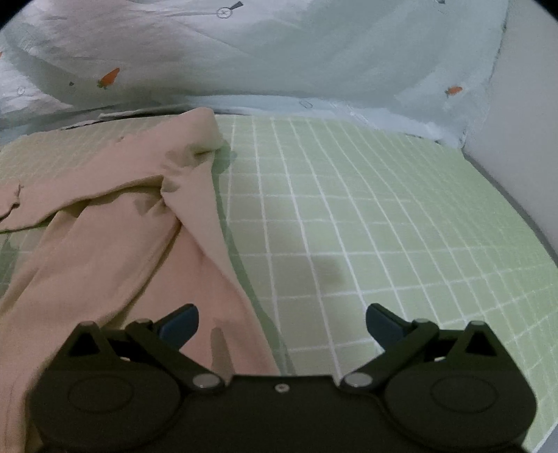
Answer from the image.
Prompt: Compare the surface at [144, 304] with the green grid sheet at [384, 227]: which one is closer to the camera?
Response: surface at [144, 304]

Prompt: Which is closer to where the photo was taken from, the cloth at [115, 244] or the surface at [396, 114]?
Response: cloth at [115, 244]

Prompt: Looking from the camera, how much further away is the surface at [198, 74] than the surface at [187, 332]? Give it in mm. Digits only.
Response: 306

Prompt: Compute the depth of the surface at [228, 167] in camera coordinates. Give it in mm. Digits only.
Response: 331

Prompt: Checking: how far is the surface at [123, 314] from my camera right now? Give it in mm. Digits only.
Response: 167

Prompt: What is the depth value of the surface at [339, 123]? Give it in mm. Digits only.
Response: 523

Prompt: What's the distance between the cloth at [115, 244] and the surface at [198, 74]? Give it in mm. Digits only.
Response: 398

